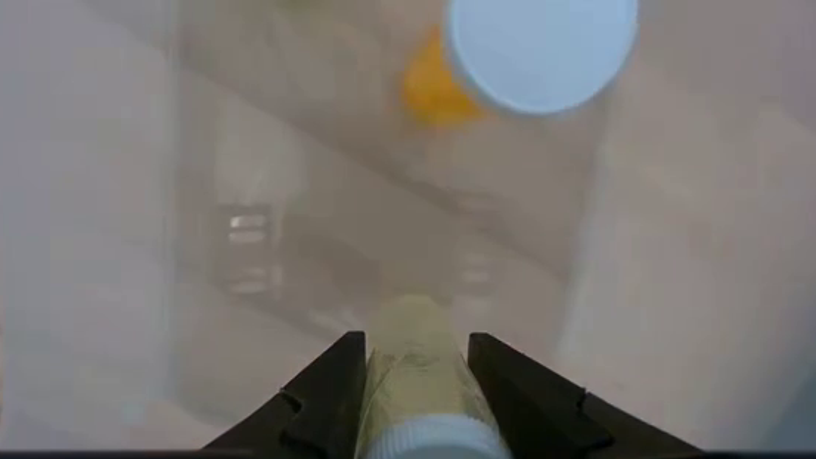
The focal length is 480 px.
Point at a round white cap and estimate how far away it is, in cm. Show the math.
Location: (539, 50)
Edge pixels: (450, 57), (626, 57)
Apparent size = 626 - 450 = 176 px
Physical size: about 2.6 cm
Depth = focal length * physical size / apparent size = 480 * 2.6 / 176 = 7.1 cm
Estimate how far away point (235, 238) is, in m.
0.14
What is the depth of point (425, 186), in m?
0.14
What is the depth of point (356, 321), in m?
0.14
